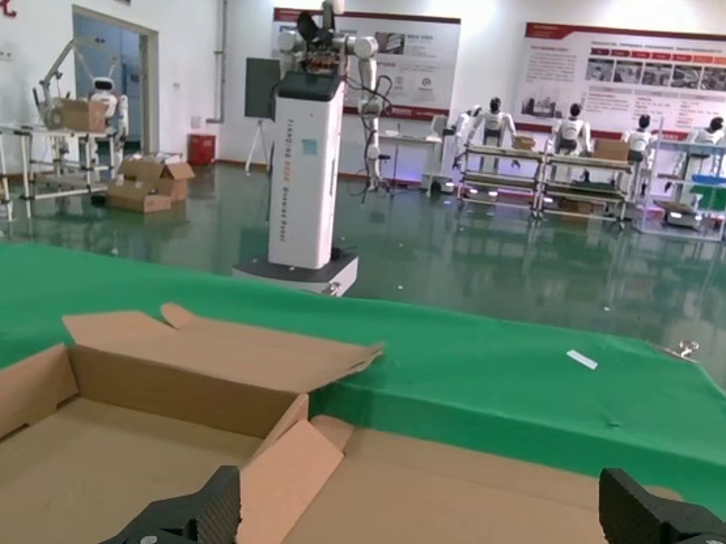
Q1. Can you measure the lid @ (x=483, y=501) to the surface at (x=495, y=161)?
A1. approx. 593 centimeters

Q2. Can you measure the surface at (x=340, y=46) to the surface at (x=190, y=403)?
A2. approx. 239 centimeters

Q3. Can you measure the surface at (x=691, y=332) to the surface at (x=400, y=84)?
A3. approx. 460 centimeters

